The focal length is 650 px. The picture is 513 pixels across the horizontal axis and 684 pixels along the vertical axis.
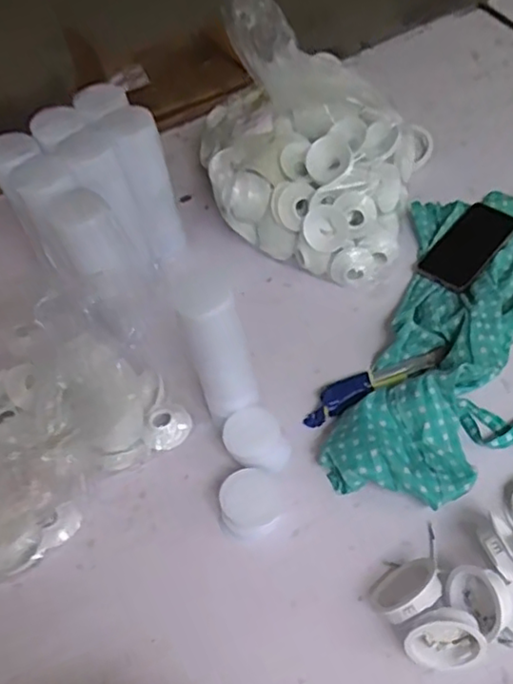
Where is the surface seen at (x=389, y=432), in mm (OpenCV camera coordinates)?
(143, 96, 675)

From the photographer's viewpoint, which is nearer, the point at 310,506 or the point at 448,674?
the point at 448,674

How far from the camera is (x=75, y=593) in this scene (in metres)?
0.667

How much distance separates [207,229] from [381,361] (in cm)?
35.9

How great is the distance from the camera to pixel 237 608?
618 millimetres

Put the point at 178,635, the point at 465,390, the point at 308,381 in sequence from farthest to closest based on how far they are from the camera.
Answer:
the point at 308,381 > the point at 465,390 > the point at 178,635

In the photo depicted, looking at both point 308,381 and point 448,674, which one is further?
point 308,381

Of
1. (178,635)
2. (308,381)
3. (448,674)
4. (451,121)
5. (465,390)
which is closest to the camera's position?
(448,674)

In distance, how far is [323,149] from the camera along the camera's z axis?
88.3 centimetres

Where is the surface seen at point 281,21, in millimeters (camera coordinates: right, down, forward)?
(37, -366, 833)

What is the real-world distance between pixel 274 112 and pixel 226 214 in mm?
141

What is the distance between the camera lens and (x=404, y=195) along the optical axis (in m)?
0.898

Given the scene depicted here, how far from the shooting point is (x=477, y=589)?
571mm

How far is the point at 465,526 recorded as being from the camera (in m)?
0.632

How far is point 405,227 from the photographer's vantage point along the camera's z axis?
0.910 metres

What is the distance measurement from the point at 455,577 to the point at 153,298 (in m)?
0.460

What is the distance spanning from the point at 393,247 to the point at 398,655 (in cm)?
53.0

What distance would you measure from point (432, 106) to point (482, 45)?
23.6 centimetres

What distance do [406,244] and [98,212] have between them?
1.314ft

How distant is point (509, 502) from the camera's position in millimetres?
639

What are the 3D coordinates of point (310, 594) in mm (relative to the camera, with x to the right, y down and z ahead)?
(53, 250, 612)

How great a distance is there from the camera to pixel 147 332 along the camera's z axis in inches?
31.37

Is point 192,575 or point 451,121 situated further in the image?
point 451,121
